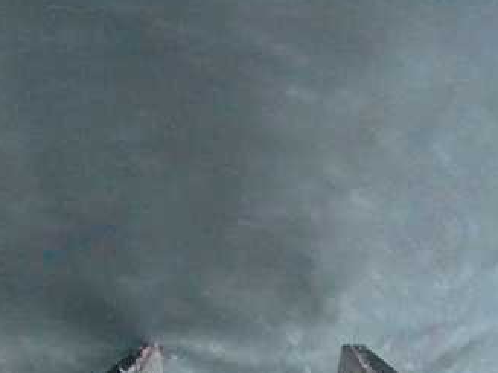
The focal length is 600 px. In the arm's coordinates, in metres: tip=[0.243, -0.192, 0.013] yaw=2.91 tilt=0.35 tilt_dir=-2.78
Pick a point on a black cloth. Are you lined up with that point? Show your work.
Black cloth: pixel (247, 140)
Spot straight below the gripper: (245, 340)
Error right in the picture ≈ 0.000 m
Error up in the picture ≈ 0.056 m
Picture right, in the arm's axes = (cos(yaw), sin(yaw)) = (cos(2.91), sin(2.91)) = (-0.973, 0.230)
Picture up, in the arm's axes = (-sin(yaw), cos(yaw)) = (-0.230, -0.973)
Move = error right * picture right + error up * picture up = 0.000 * (-0.973, 0.230) + 0.056 * (-0.230, -0.973) = (-0.013, -0.054) m
Target = tip + move = (0.243, -0.192) + (-0.013, -0.054) = (0.230, -0.246) m
Length of the move = sqrt((-0.013)^2 + (-0.054)^2) = 0.056 m
Lined up (within 0.02 m)? 0.056 >= 0.02, so no
